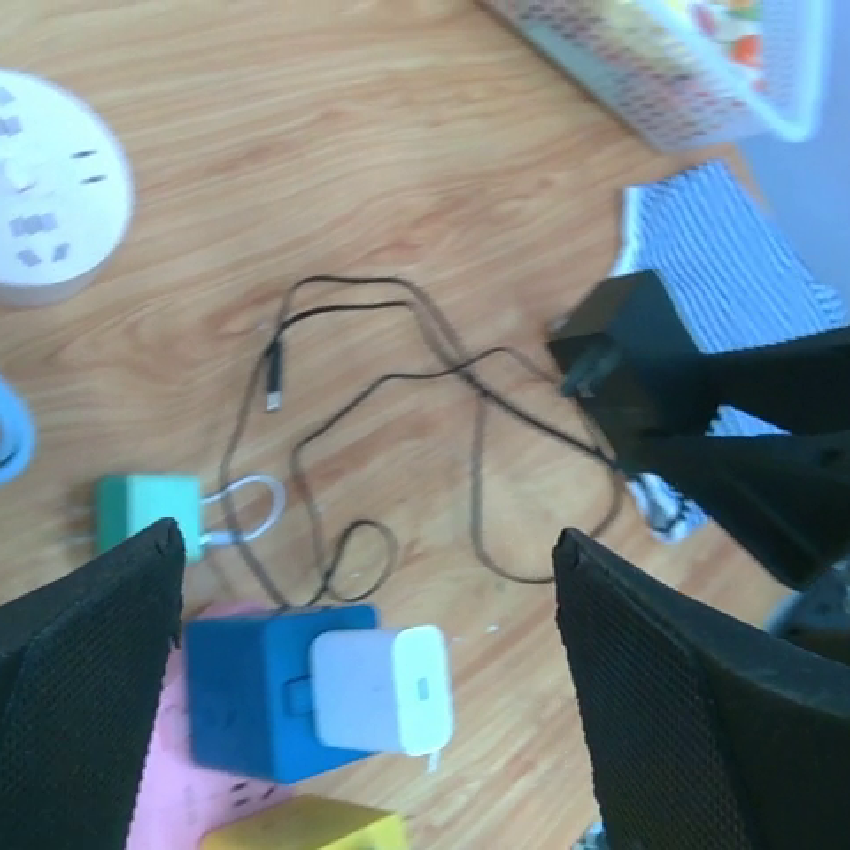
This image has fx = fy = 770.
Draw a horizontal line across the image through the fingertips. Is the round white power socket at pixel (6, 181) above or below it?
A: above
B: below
A: above
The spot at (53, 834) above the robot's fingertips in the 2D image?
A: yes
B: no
B: no
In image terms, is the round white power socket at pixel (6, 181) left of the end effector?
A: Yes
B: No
A: Yes
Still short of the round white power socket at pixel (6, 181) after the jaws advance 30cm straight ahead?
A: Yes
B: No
B: No
